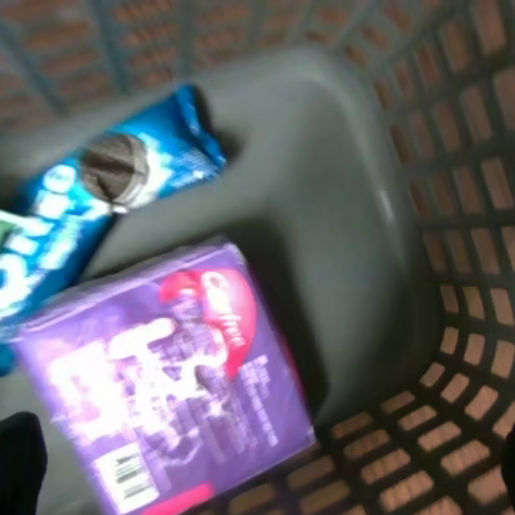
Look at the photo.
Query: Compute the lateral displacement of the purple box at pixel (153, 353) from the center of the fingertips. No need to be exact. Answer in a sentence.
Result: The left-right offset of the purple box at pixel (153, 353) with respect to the end effector is 2in to the left.
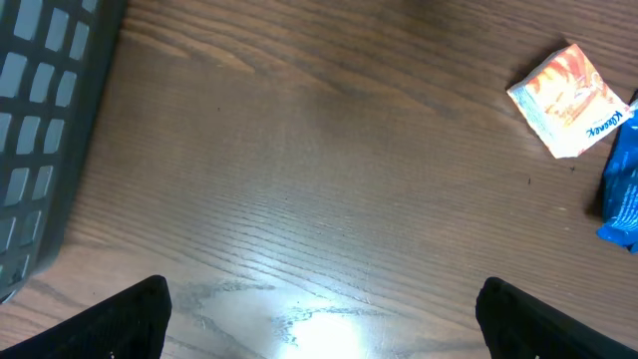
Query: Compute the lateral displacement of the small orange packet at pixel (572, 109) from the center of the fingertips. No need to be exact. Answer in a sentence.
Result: The left-right offset of the small orange packet at pixel (572, 109) with respect to the end effector is 8in to the right.
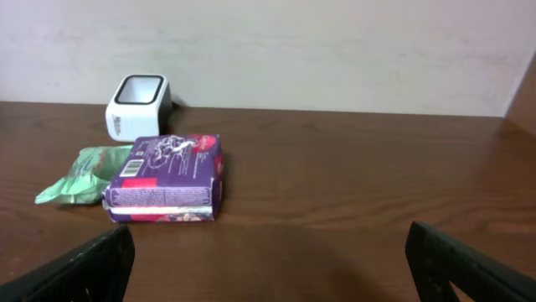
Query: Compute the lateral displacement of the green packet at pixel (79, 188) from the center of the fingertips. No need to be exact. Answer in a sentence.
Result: The left-right offset of the green packet at pixel (79, 188) with respect to the end effector is 9in to the left.
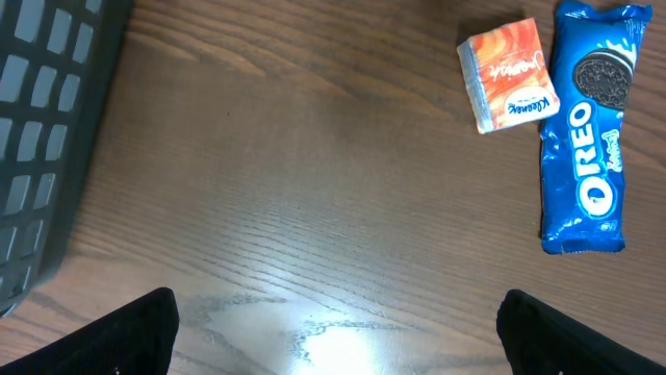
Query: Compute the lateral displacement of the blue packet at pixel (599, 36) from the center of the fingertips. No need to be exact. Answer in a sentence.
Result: The left-right offset of the blue packet at pixel (599, 36) with respect to the end effector is 8in to the right.
